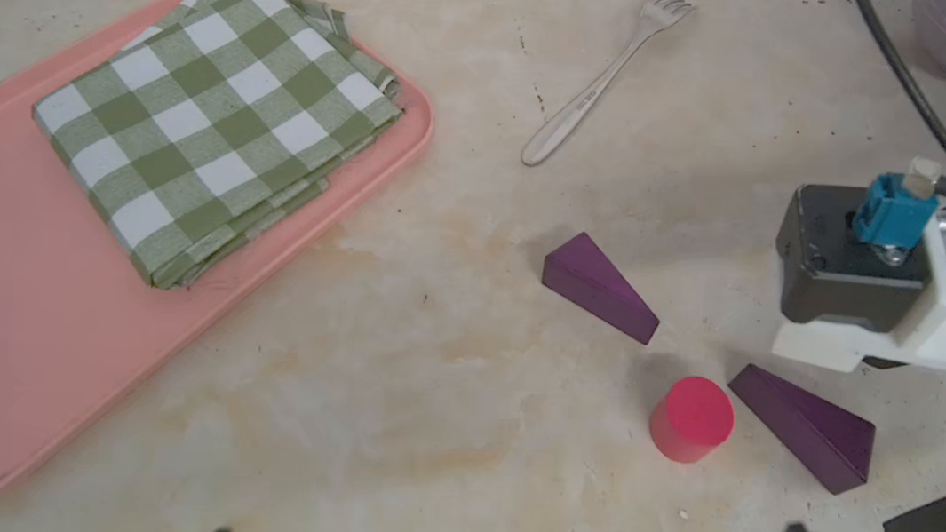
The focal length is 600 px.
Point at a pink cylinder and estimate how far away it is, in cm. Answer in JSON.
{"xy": [695, 412], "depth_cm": 26.1}
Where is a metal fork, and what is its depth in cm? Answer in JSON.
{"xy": [666, 9], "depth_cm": 42.3}
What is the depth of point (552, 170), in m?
0.364
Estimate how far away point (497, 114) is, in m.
0.385
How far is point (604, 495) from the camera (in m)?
0.271
